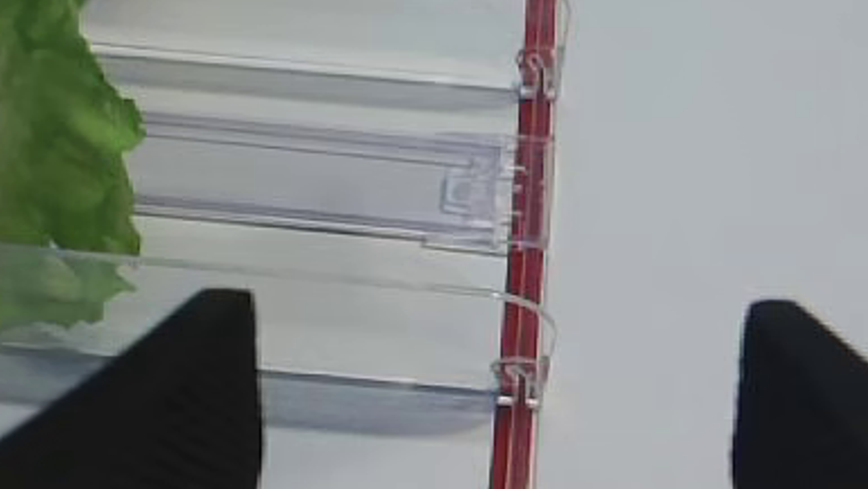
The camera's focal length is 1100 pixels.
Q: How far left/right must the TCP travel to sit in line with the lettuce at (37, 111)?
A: 11 centimeters left
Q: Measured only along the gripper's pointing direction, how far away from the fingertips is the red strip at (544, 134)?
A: approx. 22 centimeters
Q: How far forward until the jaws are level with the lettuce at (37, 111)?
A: approx. 14 centimeters
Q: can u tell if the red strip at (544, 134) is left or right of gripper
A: right
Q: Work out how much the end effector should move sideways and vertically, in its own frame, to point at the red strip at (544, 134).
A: 1 centimeter right; 6 centimeters down
